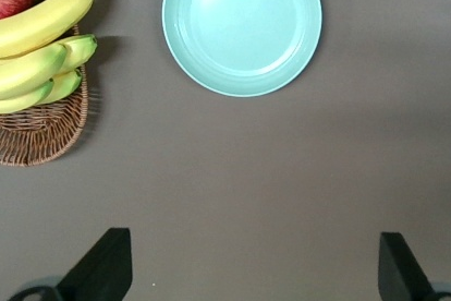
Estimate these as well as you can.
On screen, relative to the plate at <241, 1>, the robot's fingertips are lower.
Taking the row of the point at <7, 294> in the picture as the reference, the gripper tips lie above it.
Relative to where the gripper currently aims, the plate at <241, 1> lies 4.3 centimetres left and 14.9 centimetres up.
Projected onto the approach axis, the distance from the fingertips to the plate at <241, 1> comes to 38.8 centimetres.
